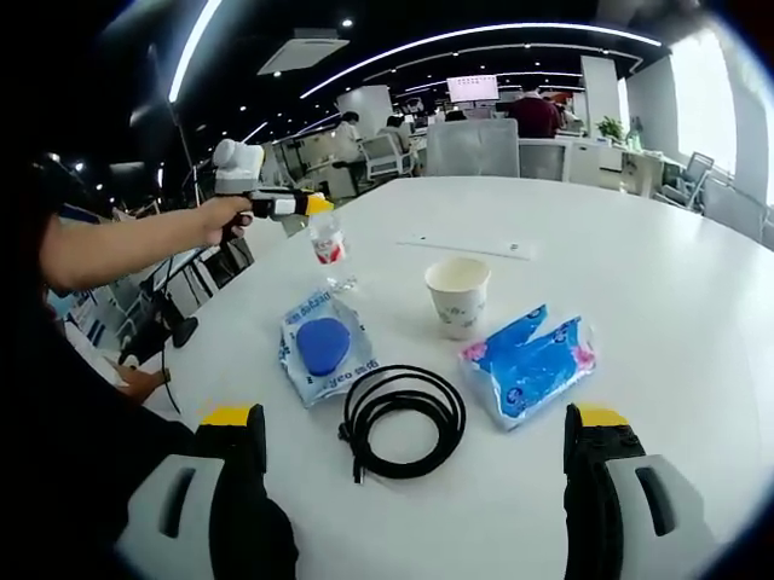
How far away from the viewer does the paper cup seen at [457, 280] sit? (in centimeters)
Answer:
~29.4 centimeters
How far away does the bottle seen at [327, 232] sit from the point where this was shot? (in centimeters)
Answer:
~39.5 centimeters
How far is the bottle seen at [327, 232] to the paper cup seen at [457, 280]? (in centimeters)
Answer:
~23.1 centimeters
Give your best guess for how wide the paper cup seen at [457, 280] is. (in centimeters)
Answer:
~6.2 centimeters
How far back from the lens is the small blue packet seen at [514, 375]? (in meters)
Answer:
~0.225 meters
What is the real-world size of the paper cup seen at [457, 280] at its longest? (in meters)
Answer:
~0.090 meters
